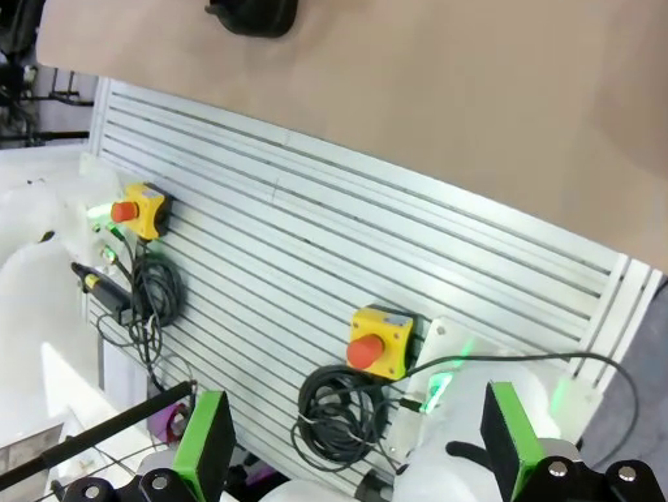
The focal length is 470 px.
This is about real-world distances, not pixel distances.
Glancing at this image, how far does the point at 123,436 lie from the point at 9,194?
54.9 cm

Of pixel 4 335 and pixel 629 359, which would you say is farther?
pixel 4 335

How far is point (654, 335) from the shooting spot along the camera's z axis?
108.6 centimetres

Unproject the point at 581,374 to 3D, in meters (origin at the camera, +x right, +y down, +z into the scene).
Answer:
(0.305, 0.152, 0.516)

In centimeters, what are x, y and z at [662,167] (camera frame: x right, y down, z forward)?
(27.8, -7.3, 33.1)

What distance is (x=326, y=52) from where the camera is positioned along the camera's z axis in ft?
1.542

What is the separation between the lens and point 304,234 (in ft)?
2.261

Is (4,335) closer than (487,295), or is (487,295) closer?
(487,295)

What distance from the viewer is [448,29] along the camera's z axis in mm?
402

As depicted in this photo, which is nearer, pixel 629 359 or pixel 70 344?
pixel 629 359

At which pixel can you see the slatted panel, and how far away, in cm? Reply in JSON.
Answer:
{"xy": [363, 254], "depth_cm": 64.5}

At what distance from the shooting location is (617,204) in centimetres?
35.8

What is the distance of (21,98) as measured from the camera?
96.33 inches

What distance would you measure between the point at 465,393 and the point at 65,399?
99.9cm

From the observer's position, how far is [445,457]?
39.3 cm

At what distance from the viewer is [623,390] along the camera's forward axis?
1149 millimetres

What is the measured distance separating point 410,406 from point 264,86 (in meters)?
0.432

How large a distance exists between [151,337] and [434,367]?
562 millimetres
